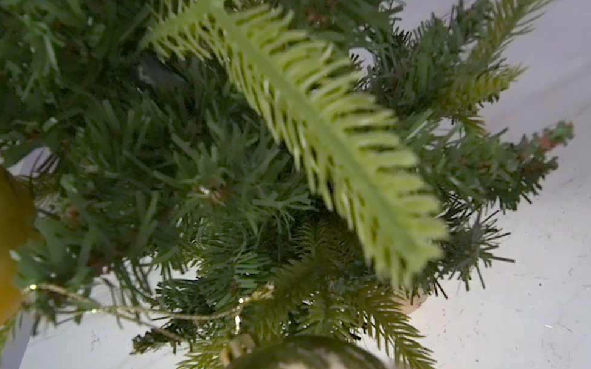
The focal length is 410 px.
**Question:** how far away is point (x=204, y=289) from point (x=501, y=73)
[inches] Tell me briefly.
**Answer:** ~5.7 inches

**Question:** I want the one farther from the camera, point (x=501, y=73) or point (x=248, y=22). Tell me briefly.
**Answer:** Point (x=501, y=73), I'd say.

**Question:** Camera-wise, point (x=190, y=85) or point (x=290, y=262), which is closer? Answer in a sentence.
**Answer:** Point (x=190, y=85) is nearer.

